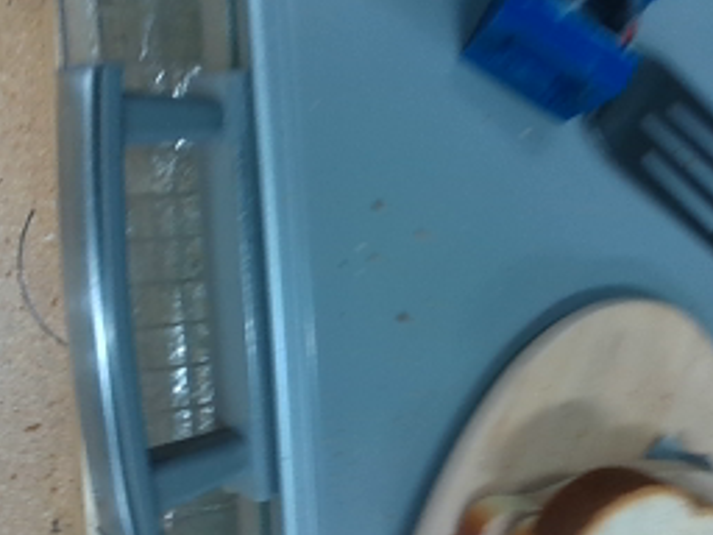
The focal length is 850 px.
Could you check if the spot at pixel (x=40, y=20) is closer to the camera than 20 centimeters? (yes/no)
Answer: No
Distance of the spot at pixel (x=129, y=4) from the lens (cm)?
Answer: 37 centimeters
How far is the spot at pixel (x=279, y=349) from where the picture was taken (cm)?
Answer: 25 centimeters
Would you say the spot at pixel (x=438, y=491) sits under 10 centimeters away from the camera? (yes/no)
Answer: No
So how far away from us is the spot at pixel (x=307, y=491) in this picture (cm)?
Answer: 26 centimeters
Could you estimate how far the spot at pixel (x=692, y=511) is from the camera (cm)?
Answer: 24 centimeters
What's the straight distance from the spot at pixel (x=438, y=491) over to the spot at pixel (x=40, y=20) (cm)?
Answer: 33 centimeters
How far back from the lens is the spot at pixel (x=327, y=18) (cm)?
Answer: 25 centimeters
